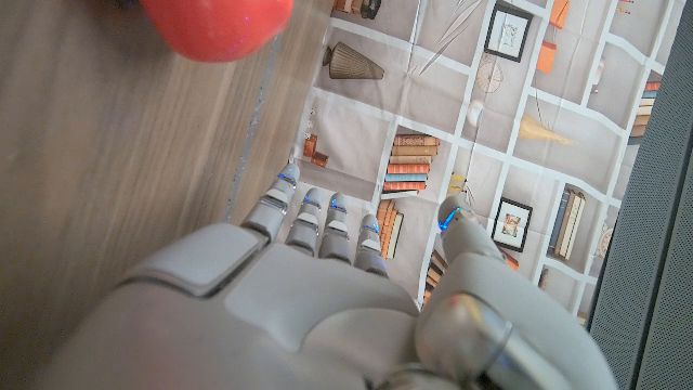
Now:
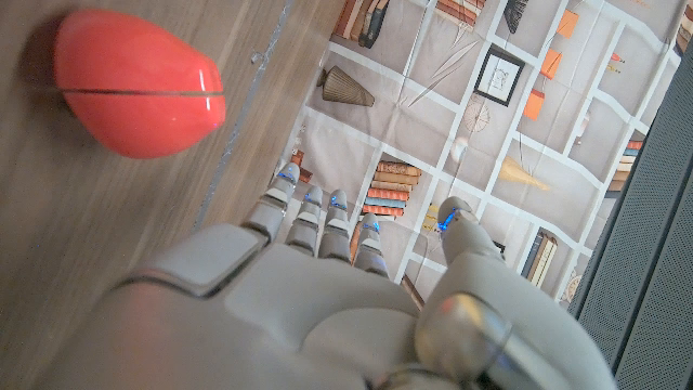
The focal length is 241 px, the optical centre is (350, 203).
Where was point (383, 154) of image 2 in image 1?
[399, 127]
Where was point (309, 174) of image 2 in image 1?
[325, 158]
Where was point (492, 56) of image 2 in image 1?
[498, 12]
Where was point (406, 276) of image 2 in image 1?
[436, 252]
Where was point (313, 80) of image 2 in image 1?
[318, 60]
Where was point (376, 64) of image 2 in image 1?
[381, 34]
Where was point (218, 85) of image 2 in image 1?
out of view
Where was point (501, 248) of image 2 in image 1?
[529, 210]
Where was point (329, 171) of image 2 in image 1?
[345, 152]
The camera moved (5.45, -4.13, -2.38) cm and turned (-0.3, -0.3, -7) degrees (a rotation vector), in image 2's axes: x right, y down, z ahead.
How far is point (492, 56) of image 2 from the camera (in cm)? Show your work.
Same point in image 1: (498, 12)
Lens distortion: small, but non-square pixels can throw off triangulation
Depth ≈ 58.3 cm
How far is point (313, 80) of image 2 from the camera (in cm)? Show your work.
Same point in image 1: (318, 60)
Lens distortion: small, but non-square pixels can throw off triangulation
Depth ≈ 54.8 cm
